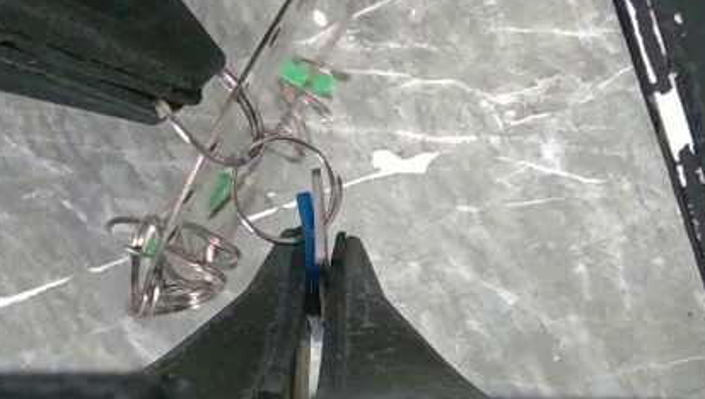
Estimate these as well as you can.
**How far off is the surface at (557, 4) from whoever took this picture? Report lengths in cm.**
34.1

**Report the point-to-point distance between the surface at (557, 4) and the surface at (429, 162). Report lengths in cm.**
9.9

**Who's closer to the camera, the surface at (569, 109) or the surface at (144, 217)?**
surface at (569, 109)

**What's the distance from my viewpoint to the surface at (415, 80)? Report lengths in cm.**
36.5

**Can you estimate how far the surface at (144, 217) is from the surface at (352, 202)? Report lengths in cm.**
12.0

